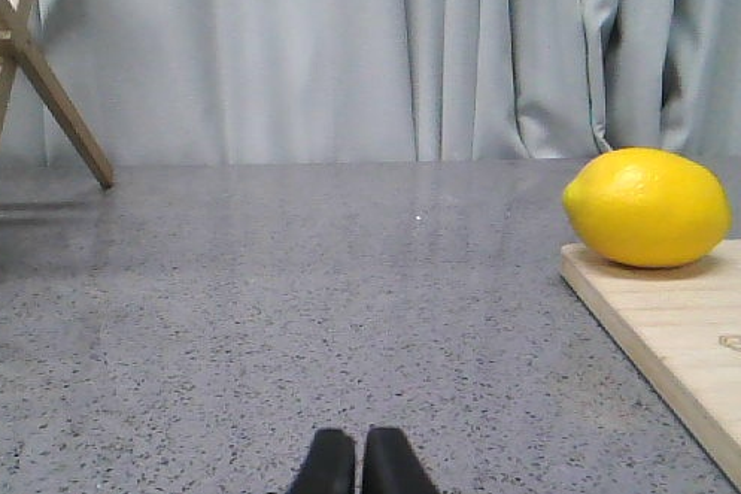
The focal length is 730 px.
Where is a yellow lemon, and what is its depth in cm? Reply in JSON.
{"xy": [649, 208], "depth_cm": 37.5}
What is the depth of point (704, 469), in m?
0.27
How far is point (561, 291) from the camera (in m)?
0.43
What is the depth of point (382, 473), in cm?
9.7
